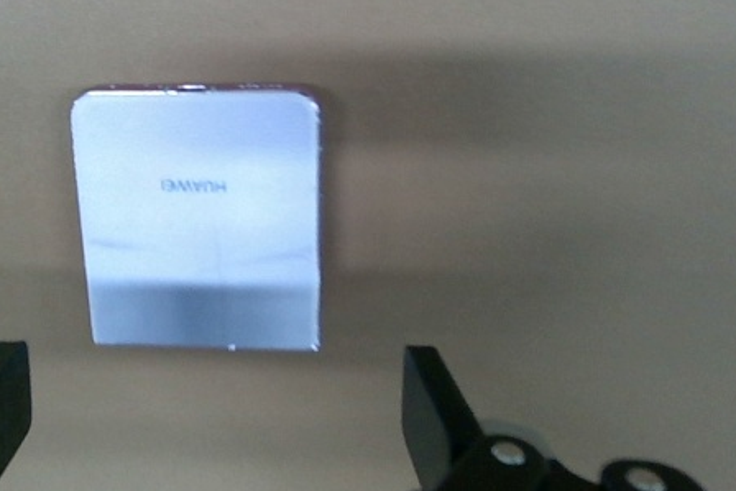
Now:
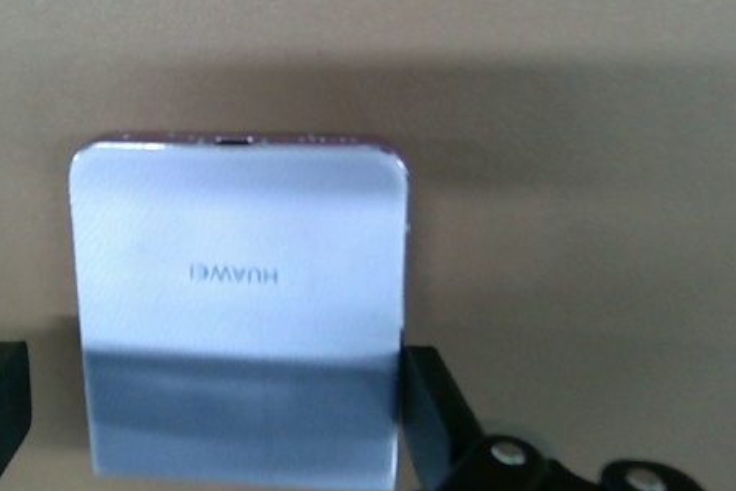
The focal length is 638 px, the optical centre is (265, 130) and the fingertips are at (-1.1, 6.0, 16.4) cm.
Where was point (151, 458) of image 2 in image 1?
[138, 332]
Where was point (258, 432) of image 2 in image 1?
[216, 307]
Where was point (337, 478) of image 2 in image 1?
[276, 340]
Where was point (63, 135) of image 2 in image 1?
[64, 89]
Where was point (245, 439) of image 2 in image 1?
[206, 315]
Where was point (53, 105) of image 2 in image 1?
[56, 65]
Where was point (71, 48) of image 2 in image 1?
[69, 21]
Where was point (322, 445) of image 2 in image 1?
[264, 316]
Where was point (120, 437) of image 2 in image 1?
[114, 318]
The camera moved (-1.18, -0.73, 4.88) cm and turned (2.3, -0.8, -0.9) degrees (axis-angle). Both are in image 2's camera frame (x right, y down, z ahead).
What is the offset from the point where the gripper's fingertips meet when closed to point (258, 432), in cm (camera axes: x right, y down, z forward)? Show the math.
Match in image 1: (216, 307)
Lens distortion: small
Corrected for the turn = (216, 307) rotated by (-2.3, 0.8, 0.9) degrees = (221, 334)
Parallax in y = 334 − 432 = -98 px
Pixels from centre = 334 − 130 = 204 px
Depth = (focal length × move down − pixels from centre × move ahead) / parallax = (638 × (-0.73) − 204 × 4.88) / (-98) = (-465.74 − 995.52) / (-98) = -1461.26 / (-98) = 14.9 cm
Right of the camera = (x − centre x) × depth / focal length = (258 − 265) × 14.9 / 638 = -0.2 cm
Down from the camera = (y − centre y) × depth / focal length = (432 − 130) × 14.9 / 638 = 7.1 cm
Offset = (right, down, depth) − fingertips = (-0.2, 7.1, 14.9) − (-1.1, 6.0, 16.4) = (0.9, 1.1, -1.5) cm
Would closing now pinch that exact spot? yes
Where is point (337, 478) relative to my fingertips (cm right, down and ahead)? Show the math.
Match in image 1: (276, 340)
Lens distortion: small
Corrected for the turn = (276, 340) rotated by (-2.3, 0.8, 0.9) degrees = (282, 369)
Parallax in y = 369 − 478 = -109 px
Pixels from centre = 369 − 130 = 239 px
Depth = (focal length × move down − pixels from centre × move ahead) / parallax = (638 × (-0.73) − 239 × 4.88) / (-109) = (-465.74 − 1166.32) / (-109) = -1632.06 / (-109) = 15.0 cm
Right of the camera = (x − centre x) × depth / focal length = (337 − 265) × 15.0 / 638 = 1.7 cm
Down from the camera = (y − centre y) × depth / focal length = (478 − 130) × 15.0 / 638 = 8.2 cm
Offset = (right, down, depth) − fingertips = (1.7, 8.2, 15.0) − (-1.1, 6.0, 16.4) = (2.8, 2.2, -1.4) cm
Would closing now pinch that exact spot? no
